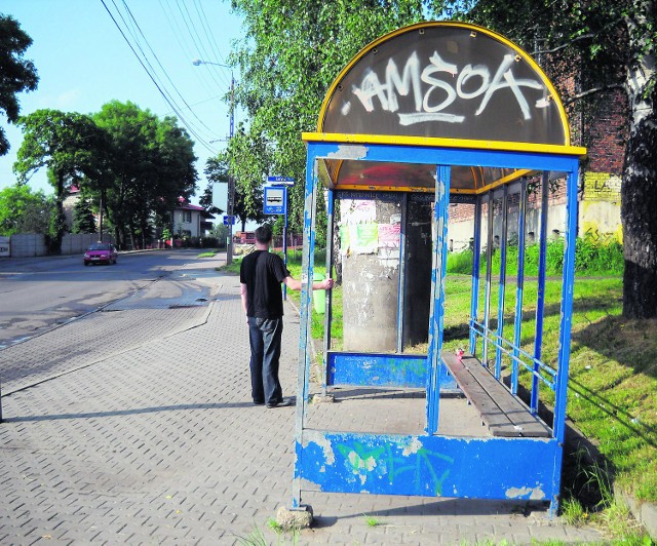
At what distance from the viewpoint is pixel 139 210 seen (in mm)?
77250

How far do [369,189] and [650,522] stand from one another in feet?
14.6

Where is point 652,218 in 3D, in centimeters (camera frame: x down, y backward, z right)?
(-63, -795, 373)

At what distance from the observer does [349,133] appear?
4.50 m

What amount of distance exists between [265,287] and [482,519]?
11.1 ft

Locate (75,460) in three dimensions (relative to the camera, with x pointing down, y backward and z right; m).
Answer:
(1.47, -5.41, -1.99)

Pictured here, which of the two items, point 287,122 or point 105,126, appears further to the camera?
point 105,126

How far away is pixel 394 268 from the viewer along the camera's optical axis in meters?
8.70

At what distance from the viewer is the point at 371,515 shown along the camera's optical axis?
14.3 ft

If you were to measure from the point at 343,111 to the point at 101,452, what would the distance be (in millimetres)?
3375

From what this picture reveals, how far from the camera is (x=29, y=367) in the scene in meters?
9.68

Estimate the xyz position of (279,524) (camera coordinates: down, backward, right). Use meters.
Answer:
(1.49, -4.07, -0.29)

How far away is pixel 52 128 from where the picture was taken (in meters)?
62.3

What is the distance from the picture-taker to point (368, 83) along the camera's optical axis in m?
4.52

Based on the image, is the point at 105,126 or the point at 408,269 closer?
the point at 408,269

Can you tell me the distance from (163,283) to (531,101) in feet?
80.8

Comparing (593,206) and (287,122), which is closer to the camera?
(287,122)

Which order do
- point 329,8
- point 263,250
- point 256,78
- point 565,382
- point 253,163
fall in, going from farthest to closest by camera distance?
point 256,78 → point 253,163 → point 329,8 → point 263,250 → point 565,382

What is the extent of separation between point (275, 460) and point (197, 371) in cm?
394

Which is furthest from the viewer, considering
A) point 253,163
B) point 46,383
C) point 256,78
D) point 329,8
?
point 256,78

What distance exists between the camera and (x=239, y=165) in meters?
17.7

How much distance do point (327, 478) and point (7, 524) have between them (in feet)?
6.33

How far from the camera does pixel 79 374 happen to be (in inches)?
353
